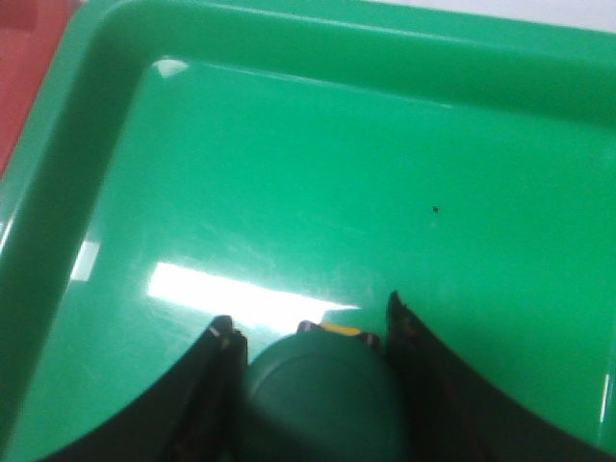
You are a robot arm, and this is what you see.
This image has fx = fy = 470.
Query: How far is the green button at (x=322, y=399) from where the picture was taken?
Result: 3.7 inches
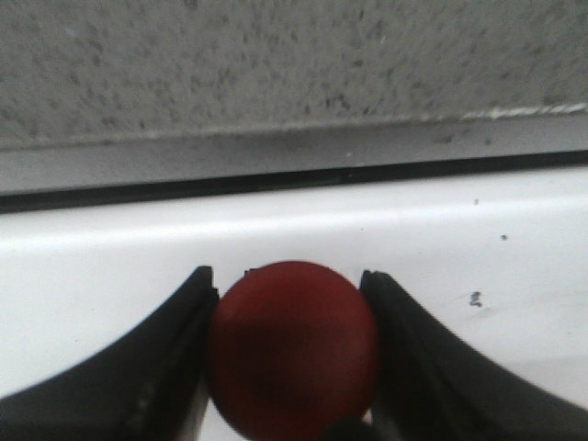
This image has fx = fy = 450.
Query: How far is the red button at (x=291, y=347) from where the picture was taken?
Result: 3.7 inches
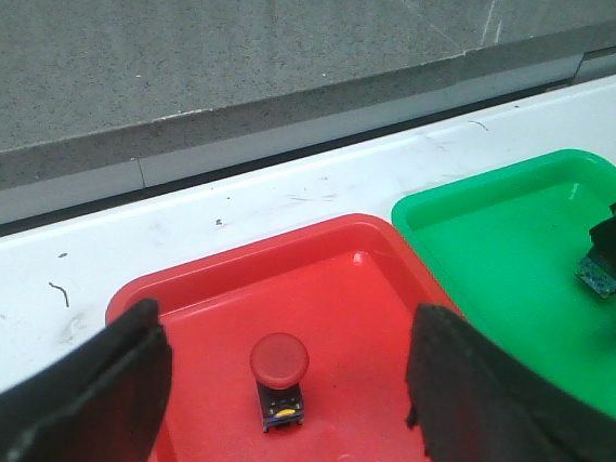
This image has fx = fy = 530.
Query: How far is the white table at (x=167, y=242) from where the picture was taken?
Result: 20.2 inches
